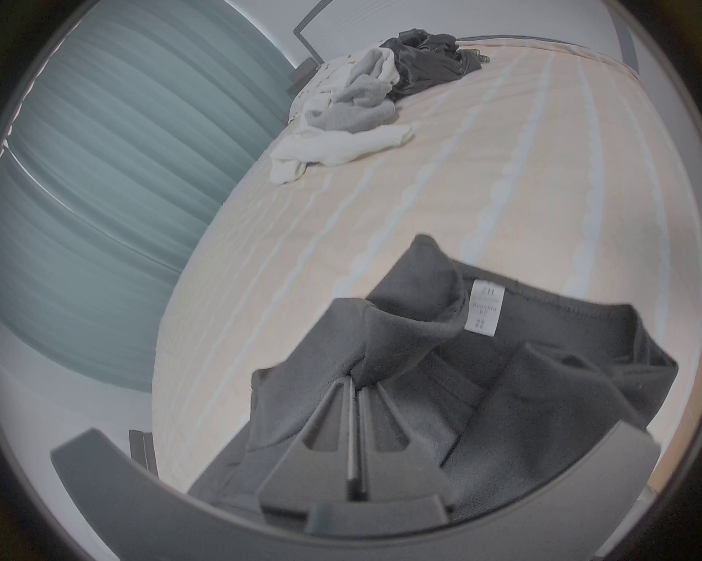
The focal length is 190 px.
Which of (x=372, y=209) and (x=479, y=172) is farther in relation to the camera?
(x=372, y=209)

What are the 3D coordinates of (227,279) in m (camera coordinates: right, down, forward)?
(-0.252, -0.003, 0.348)

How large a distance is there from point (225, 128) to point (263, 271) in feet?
4.463

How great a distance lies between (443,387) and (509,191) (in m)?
0.157

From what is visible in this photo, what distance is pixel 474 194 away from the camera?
5.29 inches

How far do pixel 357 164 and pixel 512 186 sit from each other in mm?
200

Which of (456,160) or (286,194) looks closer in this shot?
(456,160)

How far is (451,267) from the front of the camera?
4.67 inches

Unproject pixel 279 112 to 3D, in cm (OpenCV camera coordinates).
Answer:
(-51.9, -122.5, 104.6)

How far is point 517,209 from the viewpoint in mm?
110

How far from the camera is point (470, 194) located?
0.447 feet

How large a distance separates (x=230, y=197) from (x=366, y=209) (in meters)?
0.911

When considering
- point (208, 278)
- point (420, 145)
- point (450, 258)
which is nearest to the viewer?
point (450, 258)

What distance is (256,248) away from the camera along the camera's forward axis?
1.037 ft

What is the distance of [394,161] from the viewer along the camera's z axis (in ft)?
0.675

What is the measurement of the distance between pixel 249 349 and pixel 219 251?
1.305 ft

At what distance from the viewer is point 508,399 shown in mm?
70

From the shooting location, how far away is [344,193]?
9.17 inches

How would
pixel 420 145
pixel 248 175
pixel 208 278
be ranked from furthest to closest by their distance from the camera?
1. pixel 248 175
2. pixel 208 278
3. pixel 420 145

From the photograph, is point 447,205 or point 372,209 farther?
point 372,209

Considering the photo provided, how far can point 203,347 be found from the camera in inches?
12.16

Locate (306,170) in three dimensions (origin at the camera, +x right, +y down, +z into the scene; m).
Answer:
(-0.086, -0.218, 0.339)

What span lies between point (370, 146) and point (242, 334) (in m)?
0.313
